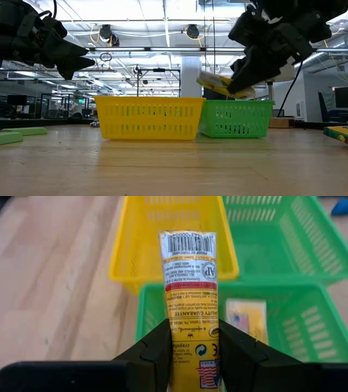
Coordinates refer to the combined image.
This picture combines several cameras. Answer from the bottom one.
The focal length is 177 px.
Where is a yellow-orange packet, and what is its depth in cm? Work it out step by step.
Pixel: (190, 309)
Edges: (167, 312), (217, 310)
Apparent size = √((217 - 167)² + (312 - 310)²) = 50 px
Actual size ≈ 2.6 cm
Depth = focal length × actual size / apparent size = 177 × 2.6 / 50 = 9.2 cm
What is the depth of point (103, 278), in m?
0.220
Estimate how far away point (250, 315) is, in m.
0.148
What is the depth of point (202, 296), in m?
0.086
